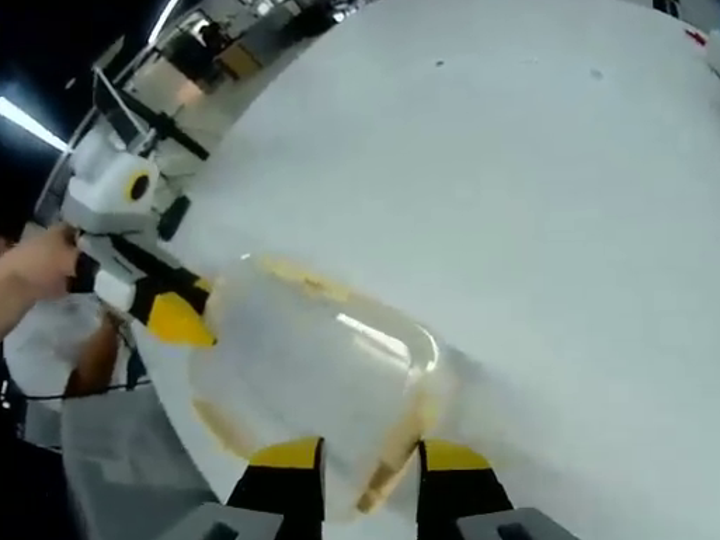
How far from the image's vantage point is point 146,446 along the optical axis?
0.915 feet

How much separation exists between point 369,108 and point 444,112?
0.367ft

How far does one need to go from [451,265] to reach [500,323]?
0.056 meters

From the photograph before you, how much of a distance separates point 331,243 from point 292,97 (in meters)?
0.414

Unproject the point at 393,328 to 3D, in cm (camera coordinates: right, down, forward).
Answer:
(2.3, 4.1, 20.2)

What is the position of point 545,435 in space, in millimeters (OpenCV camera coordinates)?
(112, 97, 132)

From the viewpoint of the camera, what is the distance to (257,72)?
3617 millimetres

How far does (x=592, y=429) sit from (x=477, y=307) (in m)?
0.115

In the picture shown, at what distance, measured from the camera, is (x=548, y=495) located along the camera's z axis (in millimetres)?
112

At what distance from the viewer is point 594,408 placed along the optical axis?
0.123 m

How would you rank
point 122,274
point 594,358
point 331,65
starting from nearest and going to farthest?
point 594,358 < point 122,274 < point 331,65

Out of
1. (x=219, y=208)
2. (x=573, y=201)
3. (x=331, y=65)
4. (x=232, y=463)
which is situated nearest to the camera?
(x=573, y=201)

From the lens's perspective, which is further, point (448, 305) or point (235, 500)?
point (448, 305)

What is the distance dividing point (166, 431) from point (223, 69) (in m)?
5.310

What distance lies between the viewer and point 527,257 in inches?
7.23

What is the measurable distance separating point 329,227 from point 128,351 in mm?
704

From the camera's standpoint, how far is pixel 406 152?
282 millimetres

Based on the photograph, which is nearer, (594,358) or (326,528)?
(594,358)

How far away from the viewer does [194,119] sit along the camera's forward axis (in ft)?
12.530

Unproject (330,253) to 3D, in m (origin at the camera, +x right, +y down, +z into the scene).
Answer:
(-0.027, -0.016, 0.271)

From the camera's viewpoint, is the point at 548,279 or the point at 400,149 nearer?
the point at 548,279

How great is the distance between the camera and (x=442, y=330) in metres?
0.193

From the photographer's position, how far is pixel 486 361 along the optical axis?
17.0 cm
